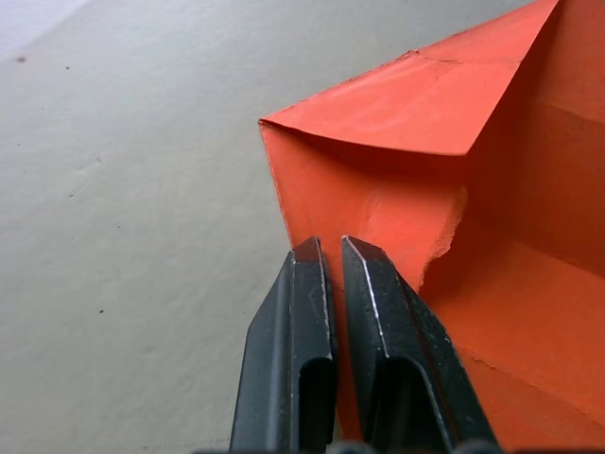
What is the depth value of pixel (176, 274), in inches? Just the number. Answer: 4
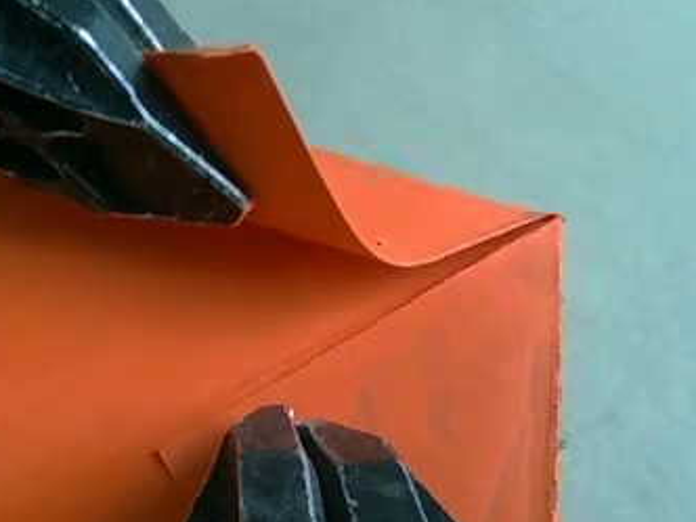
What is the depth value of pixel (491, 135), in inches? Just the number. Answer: 6
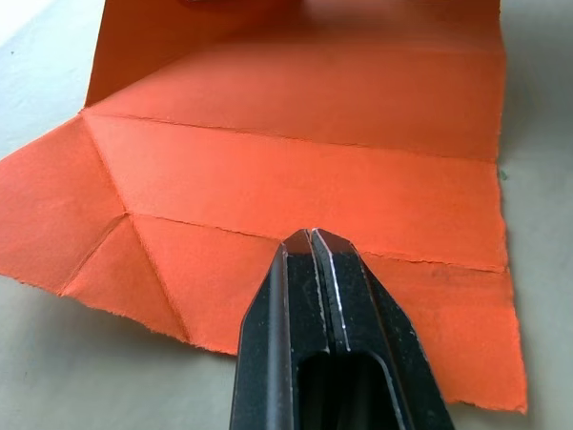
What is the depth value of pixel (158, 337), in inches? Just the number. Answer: 4
